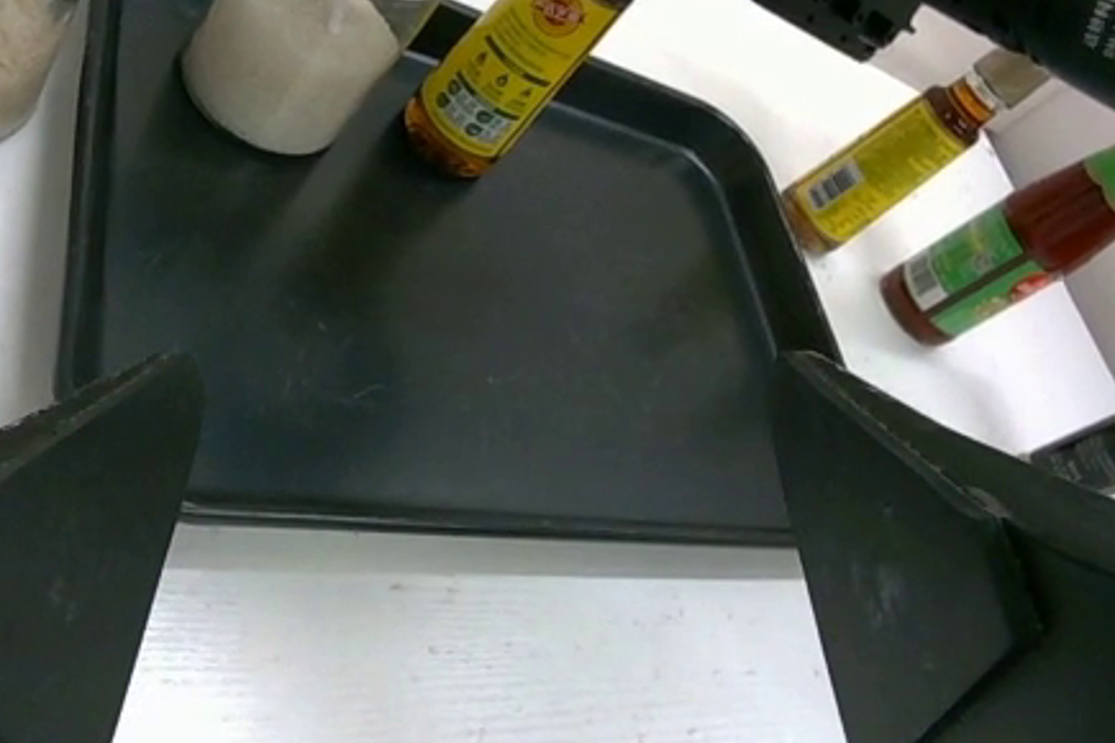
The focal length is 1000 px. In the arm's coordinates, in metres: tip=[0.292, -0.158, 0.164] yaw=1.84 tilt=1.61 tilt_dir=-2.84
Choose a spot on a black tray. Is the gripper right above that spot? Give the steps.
Black tray: pixel (526, 352)
Where the gripper would land: (131, 677)
Error right in the image ≈ 0.113 m
Error up in the image ≈ 0.144 m
Image right, in the arm's axes = (cos(yaw), sin(yaw)) = (cos(1.84), sin(1.84)) = (-0.266, 0.964)
Image up, in the arm's axes = (-sin(yaw), cos(yaw)) = (-0.964, -0.266)
Move = error right * image right + error up * image up = 0.113 * (-0.266, 0.964) + 0.144 * (-0.964, -0.266) = (-0.169, 0.071) m
New position = tip + move = (0.292, -0.158) + (-0.169, 0.071) = (0.123, -0.087) m
Distance to move = sqrt((-0.169)^2 + 0.071^2) = 0.183 m
Lined up (within 0.02 m)? 0.183 >= 0.02, so no
